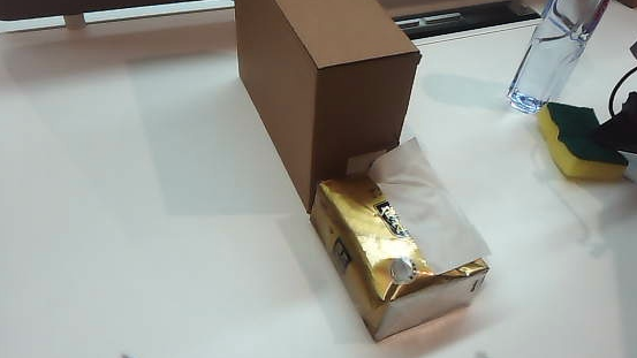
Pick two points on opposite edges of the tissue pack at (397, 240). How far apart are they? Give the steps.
Actual size ≈ 13.4 cm
Edges: (364, 176), (437, 315)
Size in pixels = √((437 - 364)² + (315 - 176)²) = 157 px
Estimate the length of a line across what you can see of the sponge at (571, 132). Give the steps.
Actual size ≈ 11.3 cm
Edges: (551, 102), (603, 180)
Size in pixels = √((603 - 551)² + (180 - 102)²) = 94 px
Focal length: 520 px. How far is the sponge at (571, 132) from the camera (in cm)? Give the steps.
Depth = focal length × actual size / size in pixels = 520 × 11.3 / 94 = 62.5 cm
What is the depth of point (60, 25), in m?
0.67
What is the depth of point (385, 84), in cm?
42.9
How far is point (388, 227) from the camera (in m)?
0.43
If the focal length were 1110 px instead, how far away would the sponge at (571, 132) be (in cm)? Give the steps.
Depth = focal length × actual size / size in pixels = 1110 × 11.3 / 94 = 133.4 cm
